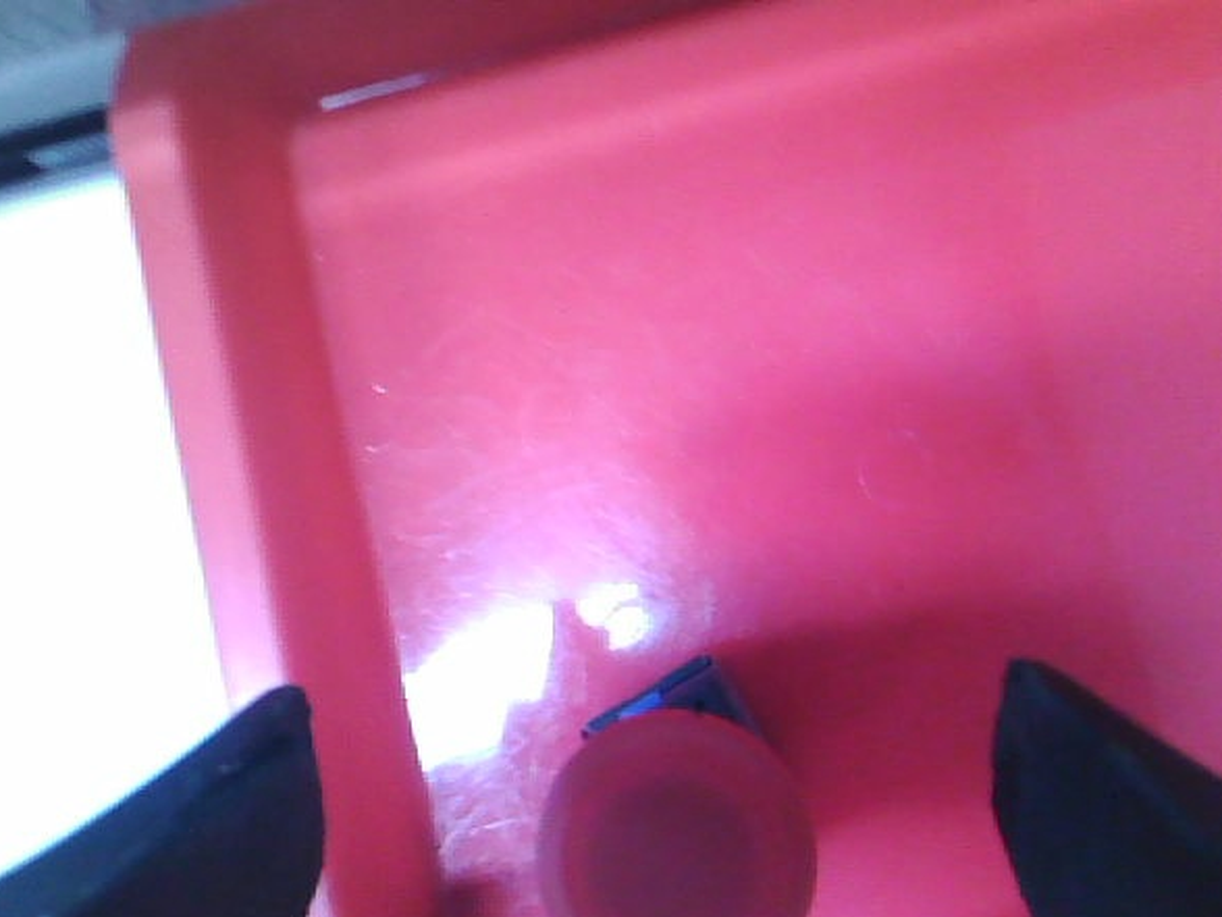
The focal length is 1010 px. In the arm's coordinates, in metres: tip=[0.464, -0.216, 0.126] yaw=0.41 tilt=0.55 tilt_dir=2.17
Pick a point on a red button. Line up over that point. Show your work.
Red button: at (678, 855)
Going straight down, the gripper lands at: (685, 740)
Error right in the picture ≈ -0.002 m
Error up in the picture ≈ -0.014 m
Picture right, in the arm's axes = (cos(yaw), sin(yaw)) = (cos(0.41), sin(0.41)) = (0.917, 0.399)
Picture up, in the arm's axes = (-sin(yaw), cos(yaw)) = (-0.399, 0.917)
Move = error right * picture right + error up * picture up = -0.002 * (0.917, 0.399) + (-0.014) * (-0.399, 0.917) = (0.004, -0.014) m
New position = tip + move = (0.464, -0.216) + (0.004, -0.014) = (0.468, -0.230) m
Distance to move = sqrt(0.004^2 + (-0.014)^2) = 0.015 m
Lined up before the move (within 0.02 m)? 0.015 < 0.02, so yes
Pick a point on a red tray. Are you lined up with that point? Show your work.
Red tray: at (821, 377)
Going straight down, the gripper lands at: (685, 740)
Error right in the picture ≈ 0.025 m
Error up in the picture ≈ 0.069 m
Picture right, in the arm's axes = (cos(yaw), sin(yaw)) = (cos(0.41), sin(0.41)) = (0.917, 0.399)
Picture up, in the arm's axes = (-sin(yaw), cos(yaw)) = (-0.399, 0.917)
Move = error right * picture right + error up * picture up = 0.025 * (0.917, 0.399) + 0.069 * (-0.399, 0.917) = (-0.005, 0.073) m
New position = tip + move = (0.464, -0.216) + (-0.005, 0.073) = (0.459, -0.143) m
Distance to move = sqrt((-0.005)^2 + 0.073^2) = 0.073 m
Lined up (within 0.02 m)? 0.073 >= 0.02, so no
